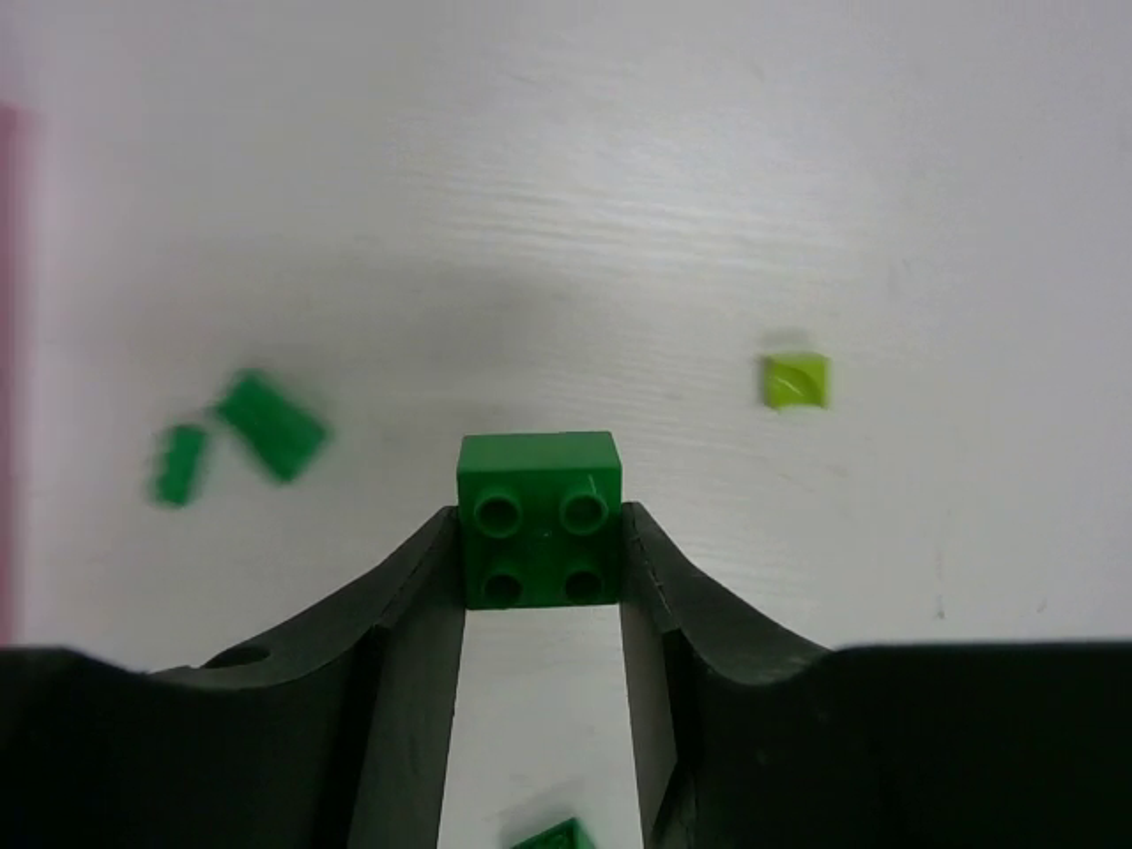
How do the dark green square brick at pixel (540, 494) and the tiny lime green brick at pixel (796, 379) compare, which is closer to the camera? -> the dark green square brick
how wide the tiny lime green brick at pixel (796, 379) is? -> 19 mm
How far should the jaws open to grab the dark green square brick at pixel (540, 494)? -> 30 mm
